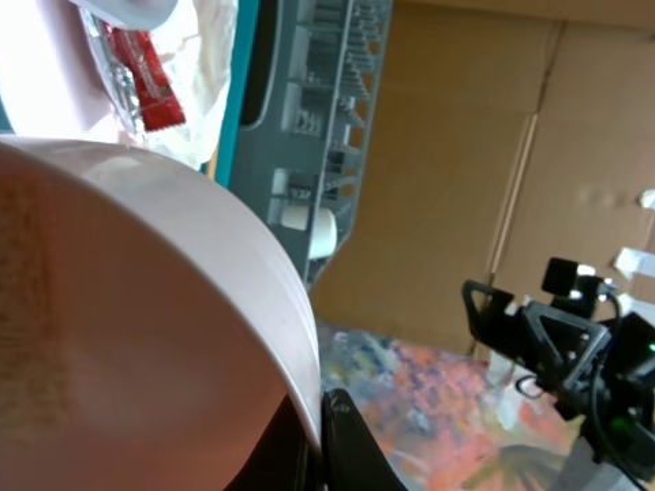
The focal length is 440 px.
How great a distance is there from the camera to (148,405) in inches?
5.39

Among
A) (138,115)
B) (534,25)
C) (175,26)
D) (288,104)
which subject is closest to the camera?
(138,115)

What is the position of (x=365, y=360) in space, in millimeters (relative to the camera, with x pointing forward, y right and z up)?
(1187, 99, -309)

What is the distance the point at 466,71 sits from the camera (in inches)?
40.52

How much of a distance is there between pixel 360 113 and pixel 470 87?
1.009 ft

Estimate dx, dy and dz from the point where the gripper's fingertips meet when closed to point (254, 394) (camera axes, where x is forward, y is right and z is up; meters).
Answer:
(0.034, -0.019, -0.010)

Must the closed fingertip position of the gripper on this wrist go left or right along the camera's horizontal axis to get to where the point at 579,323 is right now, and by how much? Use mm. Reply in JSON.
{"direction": "right", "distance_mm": 238}

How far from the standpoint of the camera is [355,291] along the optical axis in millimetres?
1115

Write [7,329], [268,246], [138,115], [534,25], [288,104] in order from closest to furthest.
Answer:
[268,246] → [7,329] → [138,115] → [288,104] → [534,25]

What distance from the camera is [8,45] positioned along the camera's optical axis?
0.585 ft

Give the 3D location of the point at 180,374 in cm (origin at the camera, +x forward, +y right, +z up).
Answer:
(13.7, -4.6, -4.0)

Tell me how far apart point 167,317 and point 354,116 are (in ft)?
2.675

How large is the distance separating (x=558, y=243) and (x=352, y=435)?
1.157 meters

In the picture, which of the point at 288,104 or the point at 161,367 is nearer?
the point at 161,367

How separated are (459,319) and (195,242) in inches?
43.99

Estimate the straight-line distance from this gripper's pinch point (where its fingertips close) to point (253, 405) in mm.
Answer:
42

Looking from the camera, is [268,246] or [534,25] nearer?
[268,246]

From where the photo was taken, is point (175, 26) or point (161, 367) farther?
point (175, 26)

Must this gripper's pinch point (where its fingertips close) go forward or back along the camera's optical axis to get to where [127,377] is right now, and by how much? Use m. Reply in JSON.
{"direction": "forward", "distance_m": 0.043}

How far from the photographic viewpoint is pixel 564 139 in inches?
41.06

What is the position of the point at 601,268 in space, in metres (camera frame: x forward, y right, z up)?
(1.082, 0.664, -0.055)

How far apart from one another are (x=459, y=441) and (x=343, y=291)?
52.1 centimetres

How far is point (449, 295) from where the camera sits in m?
1.107

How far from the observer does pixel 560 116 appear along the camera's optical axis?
1.035 m

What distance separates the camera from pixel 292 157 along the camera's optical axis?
17.63 inches

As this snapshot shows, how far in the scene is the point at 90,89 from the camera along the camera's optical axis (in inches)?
9.04
